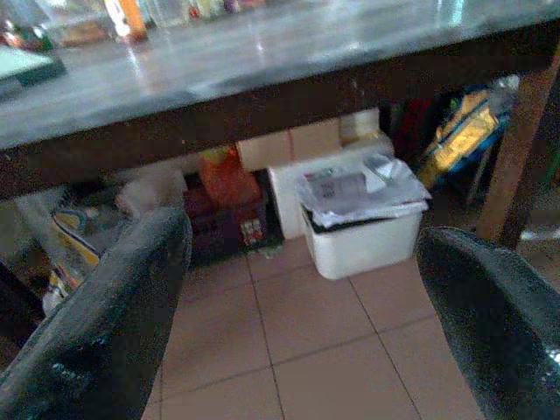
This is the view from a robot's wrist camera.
Camera-to-surface at x=418, y=45 range in cm?
42.6
Let me know how far beyond the surface at x=297, y=115 the surface at x=28, y=31 sits along the viewing direction. Answer in cm.
26.2
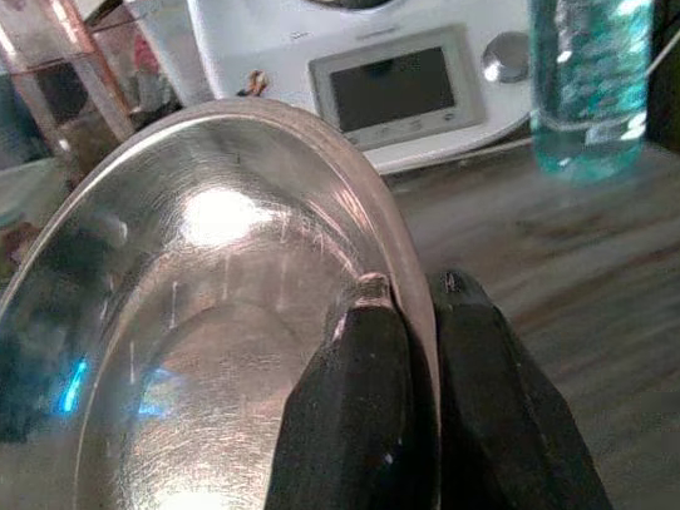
Camera-to-surface at x=47, y=5 range in cm?
43.6
Let me know how far beyond the surface at x=371, y=224 the surface at x=213, y=108 sits along the viewing direction. Answer in cm.
4.1
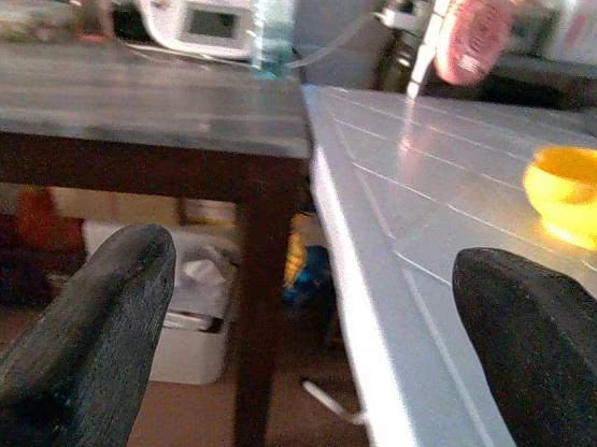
Camera-to-surface at x=404, y=328 range in cm?
23.3
Let me know how far beyond the surface at x=1, y=125 the surface at x=190, y=383 sits along the viewing direction. Answer in cm.
55.7
